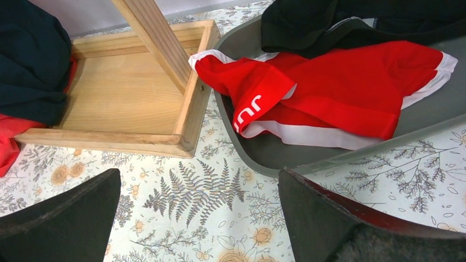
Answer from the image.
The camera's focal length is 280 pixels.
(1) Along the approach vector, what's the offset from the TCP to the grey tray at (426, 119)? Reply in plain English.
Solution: In the gripper's forward direction, the gap from the tips to the grey tray at (426, 119) measures 0.151 m.
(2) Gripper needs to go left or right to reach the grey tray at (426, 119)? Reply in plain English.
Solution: The lateral correction needed for the grey tray at (426, 119) is to the right.
